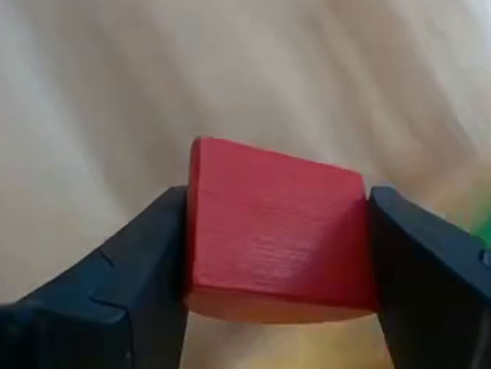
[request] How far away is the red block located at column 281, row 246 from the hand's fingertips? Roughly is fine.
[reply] 2 centimeters
